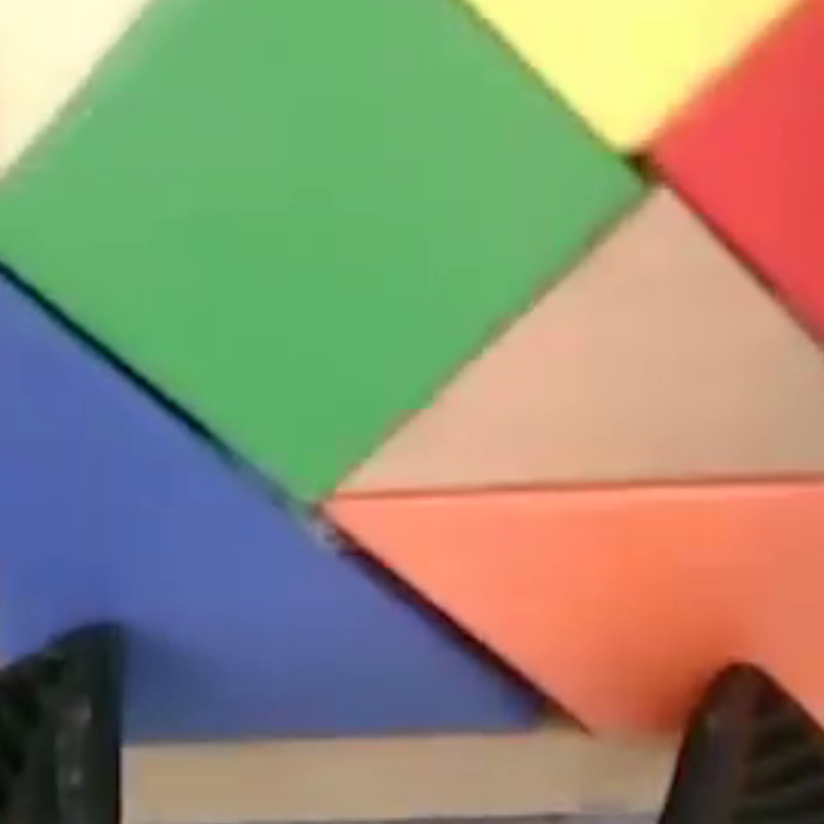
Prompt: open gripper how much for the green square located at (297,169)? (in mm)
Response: Approximately 36 mm.

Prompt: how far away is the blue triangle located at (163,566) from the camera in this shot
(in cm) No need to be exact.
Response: Looks like 12 cm.

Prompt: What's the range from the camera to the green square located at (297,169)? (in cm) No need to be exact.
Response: It's roughly 10 cm from the lens.

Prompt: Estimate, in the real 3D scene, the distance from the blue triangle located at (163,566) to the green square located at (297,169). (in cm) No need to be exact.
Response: I'd say 4 cm.

